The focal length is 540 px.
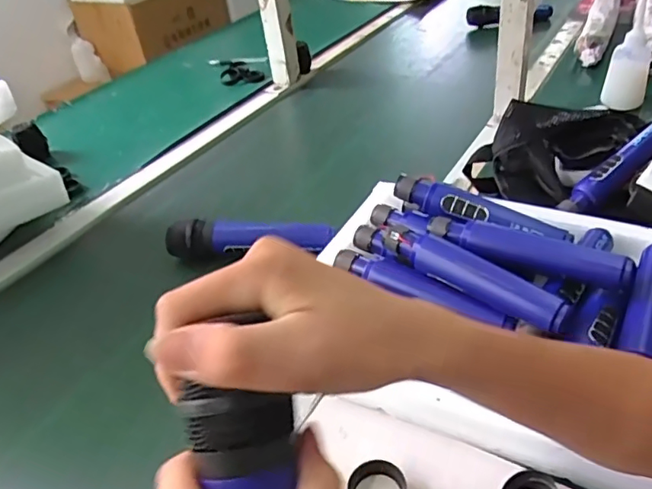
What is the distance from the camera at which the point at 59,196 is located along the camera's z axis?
0.72m

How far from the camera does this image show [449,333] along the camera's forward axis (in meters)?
0.25

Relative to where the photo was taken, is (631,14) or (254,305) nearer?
(254,305)

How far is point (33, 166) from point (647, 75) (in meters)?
0.95

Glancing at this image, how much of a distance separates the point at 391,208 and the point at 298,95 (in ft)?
1.63

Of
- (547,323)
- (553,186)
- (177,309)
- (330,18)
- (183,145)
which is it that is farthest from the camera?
(330,18)

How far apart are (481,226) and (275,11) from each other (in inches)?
27.10

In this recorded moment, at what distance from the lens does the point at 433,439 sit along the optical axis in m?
0.45

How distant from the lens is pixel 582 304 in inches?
19.10

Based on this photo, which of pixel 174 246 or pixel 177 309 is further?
pixel 174 246

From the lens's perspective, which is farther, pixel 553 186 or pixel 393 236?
pixel 553 186

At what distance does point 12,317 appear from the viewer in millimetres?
652

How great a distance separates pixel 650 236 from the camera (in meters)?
0.54

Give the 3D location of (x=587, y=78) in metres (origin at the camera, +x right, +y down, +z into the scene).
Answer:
(0.498, -0.317, 0.997)

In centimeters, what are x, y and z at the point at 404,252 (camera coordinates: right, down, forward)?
(7.8, 0.8, 53.0)

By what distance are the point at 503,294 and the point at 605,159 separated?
319 millimetres

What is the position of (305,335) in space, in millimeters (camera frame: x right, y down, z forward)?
(-8, 35, 211)

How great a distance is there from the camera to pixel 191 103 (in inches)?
43.24

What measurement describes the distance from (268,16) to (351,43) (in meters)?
0.31

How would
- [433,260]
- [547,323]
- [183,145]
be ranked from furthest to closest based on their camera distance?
[183,145]
[433,260]
[547,323]

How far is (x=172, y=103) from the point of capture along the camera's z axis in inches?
43.01

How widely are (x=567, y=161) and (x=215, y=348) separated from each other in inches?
23.69

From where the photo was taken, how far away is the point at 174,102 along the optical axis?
1.10m
